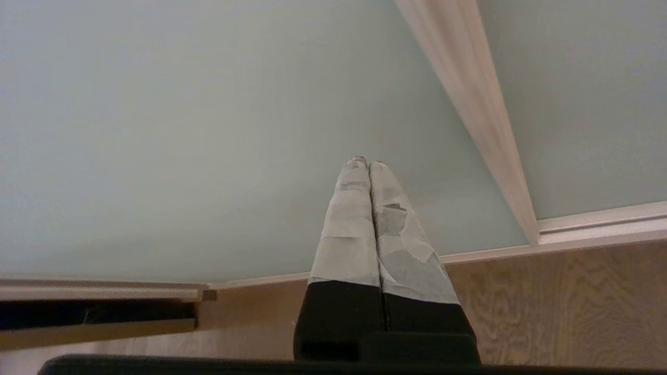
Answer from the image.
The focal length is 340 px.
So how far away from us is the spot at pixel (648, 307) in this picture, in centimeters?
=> 58.6
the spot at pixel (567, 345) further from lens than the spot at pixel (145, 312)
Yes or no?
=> no
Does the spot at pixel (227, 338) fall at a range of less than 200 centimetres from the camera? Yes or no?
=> yes
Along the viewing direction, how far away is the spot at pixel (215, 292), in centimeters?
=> 111.2
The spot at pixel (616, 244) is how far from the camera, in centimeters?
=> 62.9
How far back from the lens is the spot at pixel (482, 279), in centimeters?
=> 73.0
